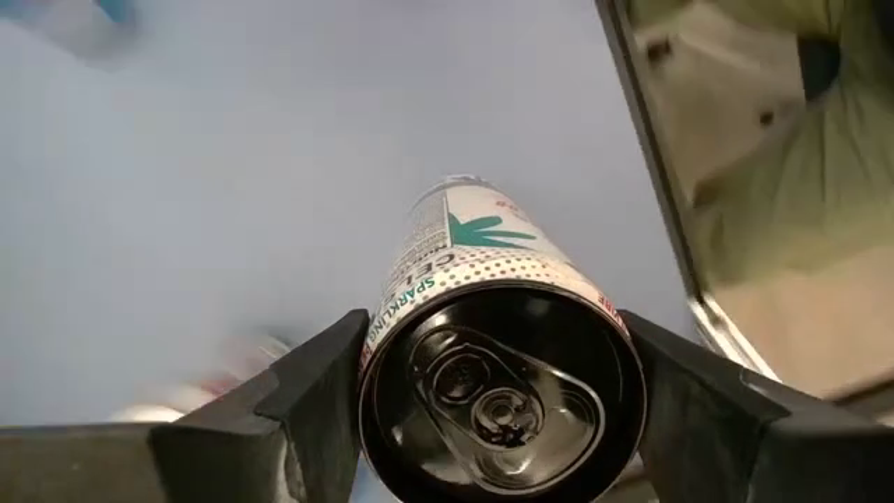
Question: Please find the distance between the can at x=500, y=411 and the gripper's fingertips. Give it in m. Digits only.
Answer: 0.028

